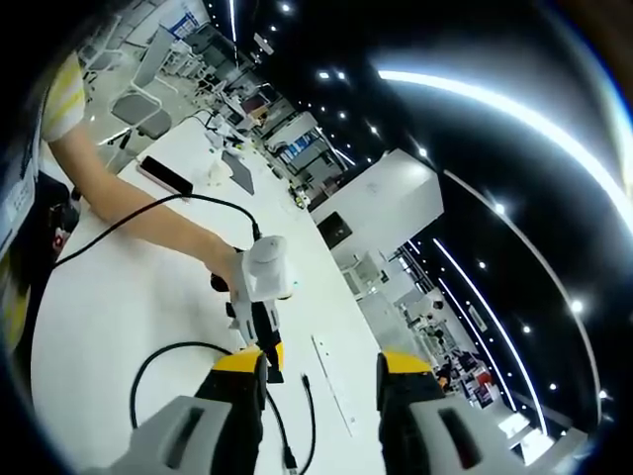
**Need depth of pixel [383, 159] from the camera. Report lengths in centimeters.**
338

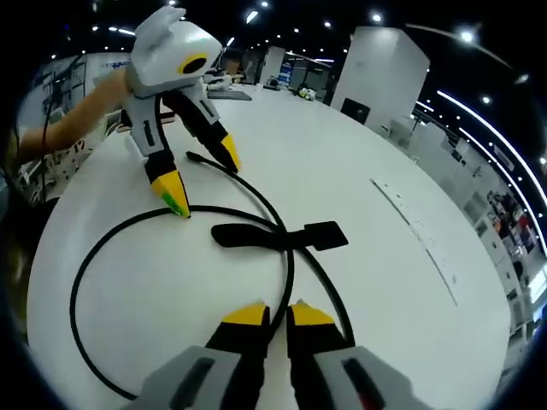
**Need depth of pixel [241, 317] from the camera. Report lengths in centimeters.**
8

